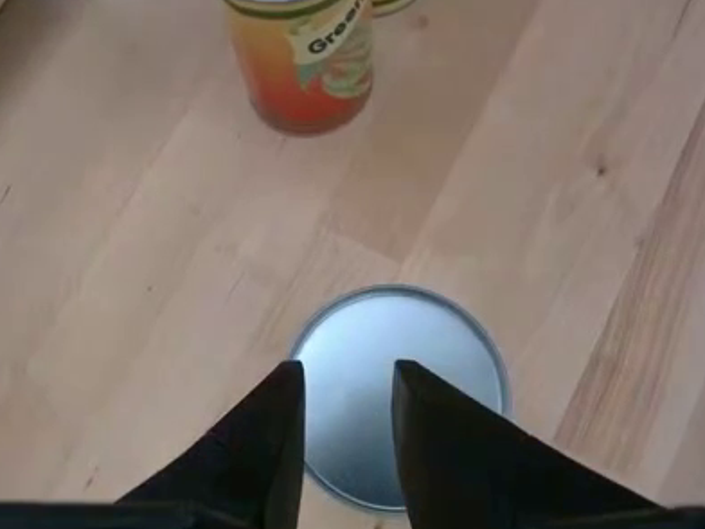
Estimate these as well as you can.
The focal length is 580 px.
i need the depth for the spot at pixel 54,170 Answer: Its depth is about 30.0cm.
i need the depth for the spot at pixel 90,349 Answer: Its depth is about 27.2cm.
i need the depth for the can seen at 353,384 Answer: Its depth is about 17.3cm.
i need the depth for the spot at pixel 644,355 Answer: Its depth is about 27.6cm.
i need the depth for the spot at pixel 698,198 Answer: Its depth is about 29.8cm.
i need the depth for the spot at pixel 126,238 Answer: Its depth is about 28.9cm.
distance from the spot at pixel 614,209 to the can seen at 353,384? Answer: Somewhere around 18.6cm.
